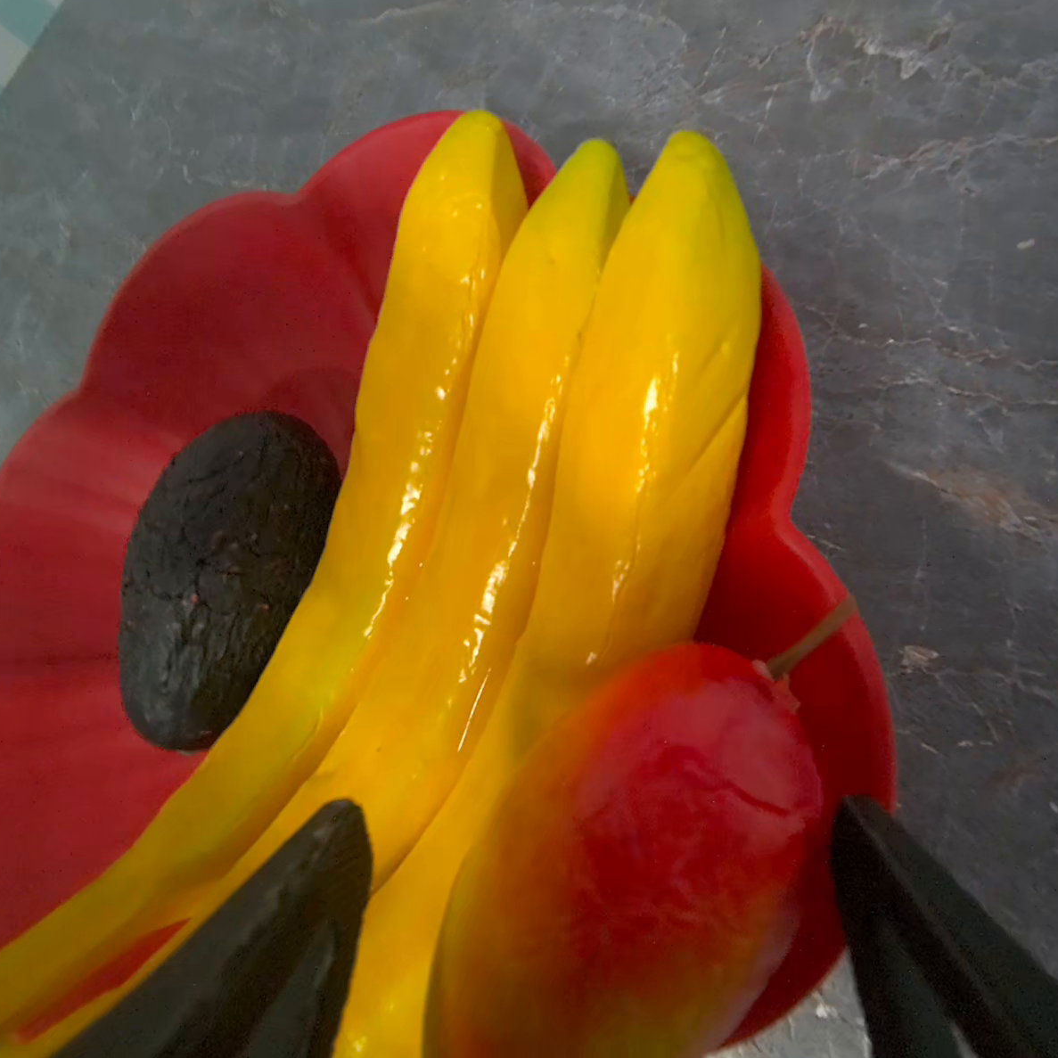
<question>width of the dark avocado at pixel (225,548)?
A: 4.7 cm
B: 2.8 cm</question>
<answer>A</answer>
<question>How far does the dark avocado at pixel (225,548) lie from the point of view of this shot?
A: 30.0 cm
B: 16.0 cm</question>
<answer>B</answer>
